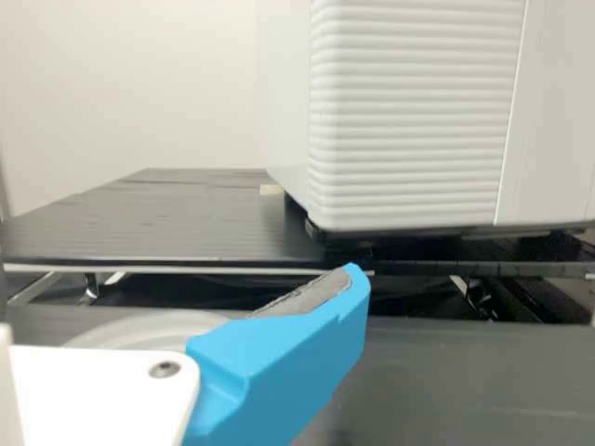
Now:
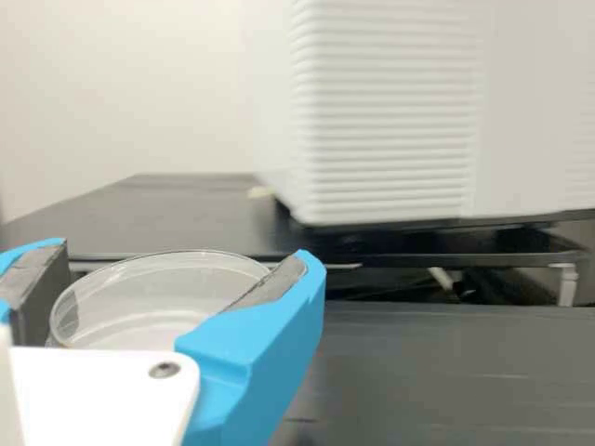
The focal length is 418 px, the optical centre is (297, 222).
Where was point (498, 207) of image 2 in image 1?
[529, 214]
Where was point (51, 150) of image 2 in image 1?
[58, 145]
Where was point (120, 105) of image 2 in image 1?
[128, 100]
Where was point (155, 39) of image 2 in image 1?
[164, 32]
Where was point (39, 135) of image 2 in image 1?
[46, 129]
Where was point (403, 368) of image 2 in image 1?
[432, 398]
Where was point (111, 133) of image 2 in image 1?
[118, 128]
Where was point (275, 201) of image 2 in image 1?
[287, 199]
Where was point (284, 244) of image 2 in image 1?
[294, 249]
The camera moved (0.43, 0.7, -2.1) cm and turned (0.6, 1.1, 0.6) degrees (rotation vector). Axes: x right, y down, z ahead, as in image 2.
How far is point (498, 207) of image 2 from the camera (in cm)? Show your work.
Same point in image 1: (529, 214)
Lens distortion: small
Without the rotation = (529, 214) rotated by (-0.6, -1.1, -0.6) degrees = (519, 216)
Shift in x = 519 − 498 = 21 px
Pixels from centre = 519 − 297 = 222 px
Depth = (focal length × move right − pixels from centre × move ahead) ÷ shift = (418 × 0.43 − 222 × (-2.1)) ÷ 21 = (179.74 − (-466.2)) ÷ 21 = 645.94 ÷ 21 = 30.8 cm
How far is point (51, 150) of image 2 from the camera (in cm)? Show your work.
Same point in image 1: (58, 145)
Lens distortion: small
Without the rotation = (58, 145) rotated by (-0.6, -1.1, -0.6) degrees = (47, 151)
Shift in x = 47 − 51 = -4 px, too small to triangulate
Estimated depth ≈ 96.6 cm
